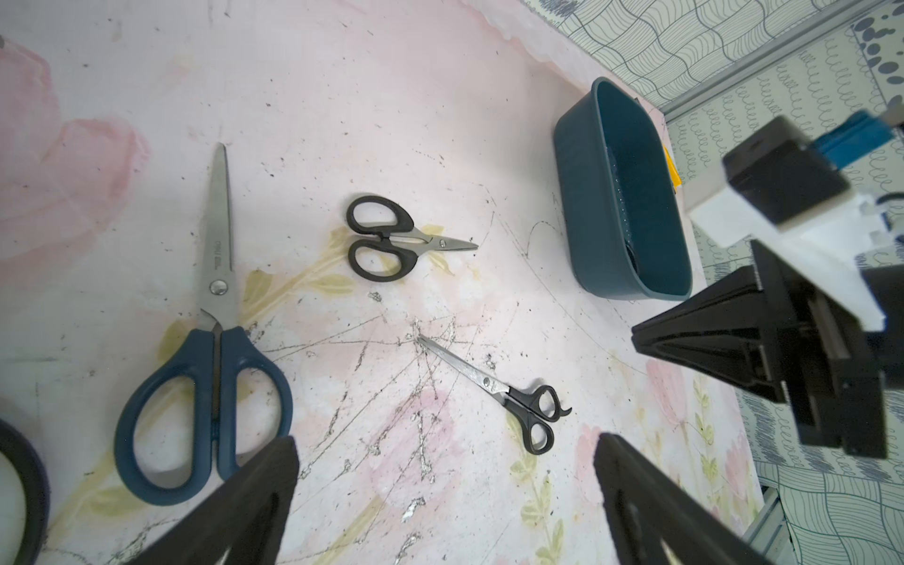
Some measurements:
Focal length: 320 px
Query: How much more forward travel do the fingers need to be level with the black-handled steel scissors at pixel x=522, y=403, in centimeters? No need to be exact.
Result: 13 centimeters.
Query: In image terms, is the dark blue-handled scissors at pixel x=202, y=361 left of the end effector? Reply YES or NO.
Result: YES.
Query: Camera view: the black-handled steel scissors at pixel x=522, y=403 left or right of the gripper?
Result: Right.
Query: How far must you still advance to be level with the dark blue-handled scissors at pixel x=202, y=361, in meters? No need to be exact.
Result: 0.06 meters.
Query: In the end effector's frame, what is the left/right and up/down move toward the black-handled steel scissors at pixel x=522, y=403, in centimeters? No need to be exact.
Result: Right 6 centimeters / down 12 centimeters.
